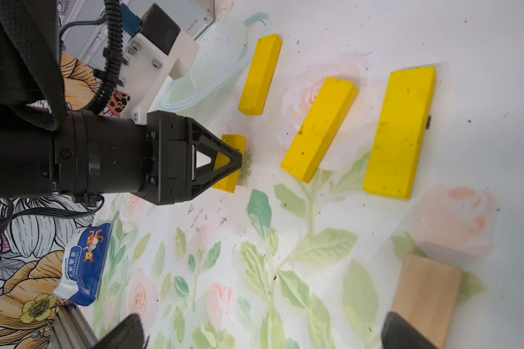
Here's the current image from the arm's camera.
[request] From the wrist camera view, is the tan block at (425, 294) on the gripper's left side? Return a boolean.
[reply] False
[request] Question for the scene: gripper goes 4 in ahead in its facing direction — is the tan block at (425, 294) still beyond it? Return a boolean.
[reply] False
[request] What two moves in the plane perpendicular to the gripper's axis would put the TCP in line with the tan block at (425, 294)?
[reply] Right by 3.8 in, down by 1.3 in
